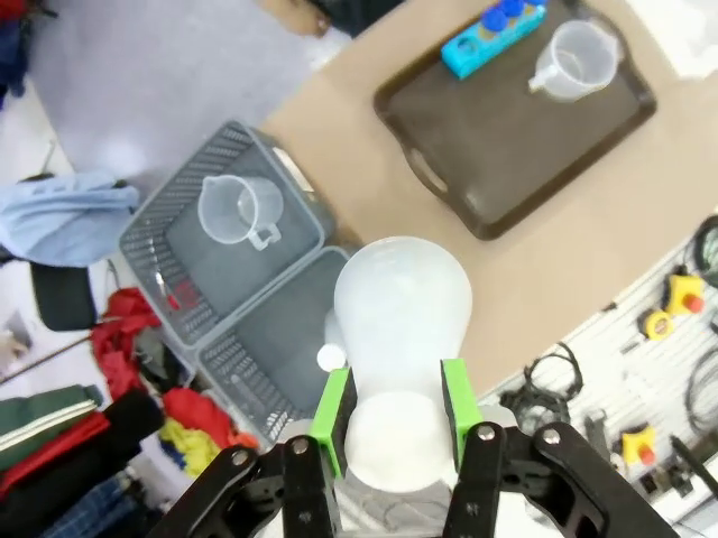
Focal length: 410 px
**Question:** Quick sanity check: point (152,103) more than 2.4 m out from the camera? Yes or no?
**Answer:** No.

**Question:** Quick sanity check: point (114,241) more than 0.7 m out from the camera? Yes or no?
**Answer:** Yes.

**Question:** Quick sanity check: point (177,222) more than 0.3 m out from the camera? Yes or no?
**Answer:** Yes.

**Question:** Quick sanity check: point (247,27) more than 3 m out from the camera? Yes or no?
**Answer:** No.

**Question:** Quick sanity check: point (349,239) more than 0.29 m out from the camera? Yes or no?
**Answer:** Yes.

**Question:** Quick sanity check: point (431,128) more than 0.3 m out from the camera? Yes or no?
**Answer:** Yes.

